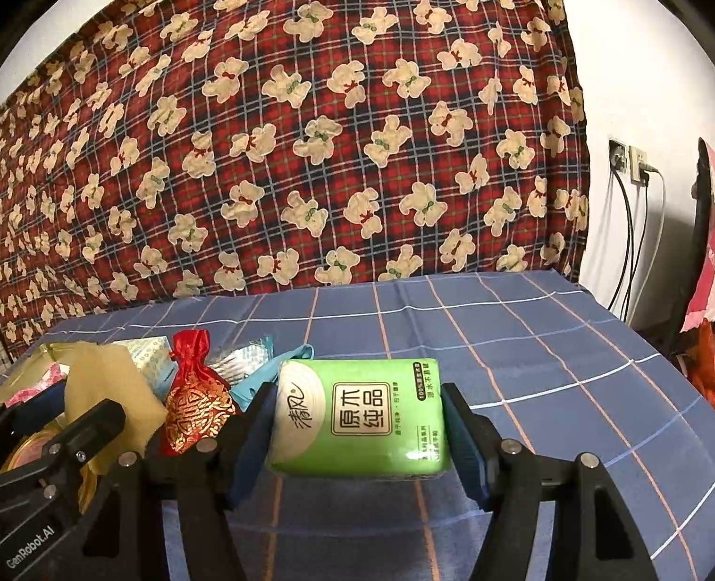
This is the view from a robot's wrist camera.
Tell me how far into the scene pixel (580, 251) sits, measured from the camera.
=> Around 17.1in.
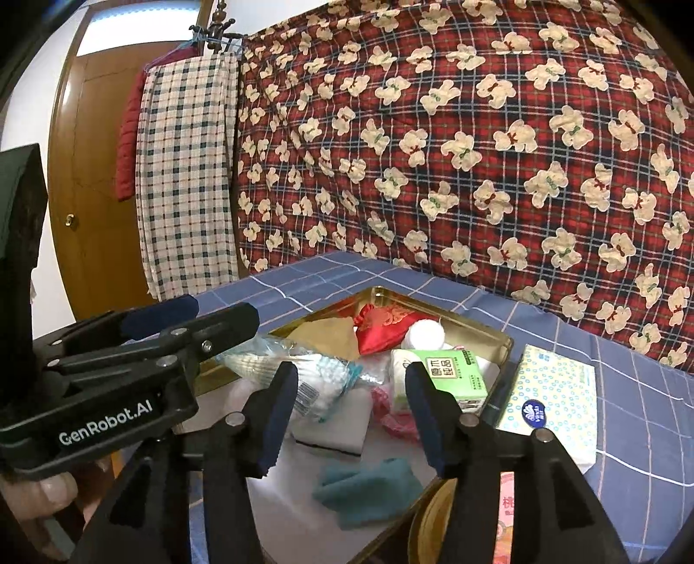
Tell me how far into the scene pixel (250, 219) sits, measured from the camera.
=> Around 34.2in.
